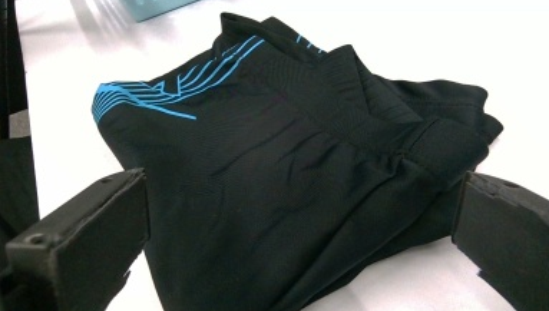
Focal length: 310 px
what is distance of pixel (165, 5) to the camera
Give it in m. 0.339 m
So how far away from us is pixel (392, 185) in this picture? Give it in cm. 13.2 cm
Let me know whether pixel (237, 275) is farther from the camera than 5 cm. yes
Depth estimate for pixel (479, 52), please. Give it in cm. 24.2 cm
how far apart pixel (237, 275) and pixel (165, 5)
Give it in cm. 32.1 cm
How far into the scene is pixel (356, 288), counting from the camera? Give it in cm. 14.1 cm
